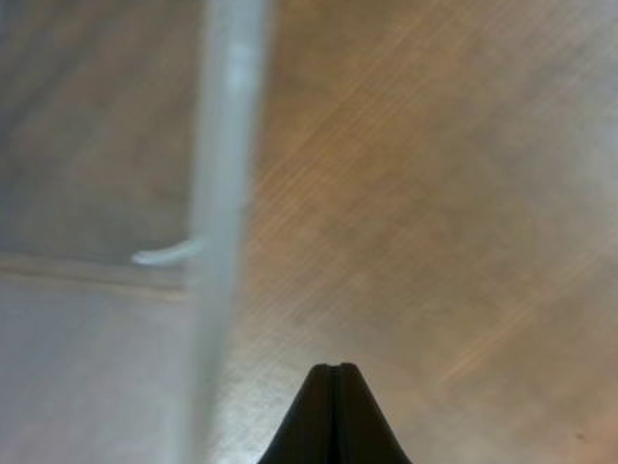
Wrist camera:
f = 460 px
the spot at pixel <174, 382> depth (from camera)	19 cm
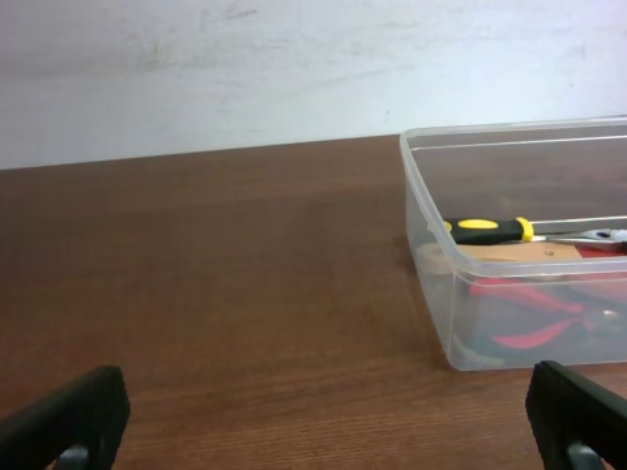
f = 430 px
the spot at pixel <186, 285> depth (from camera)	37 cm
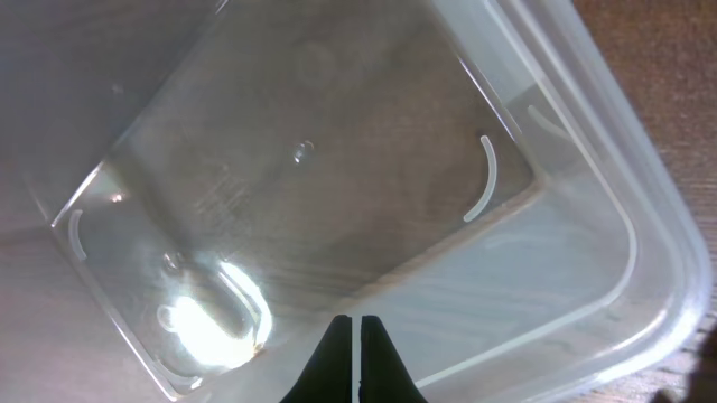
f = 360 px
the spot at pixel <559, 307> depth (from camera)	16 cm
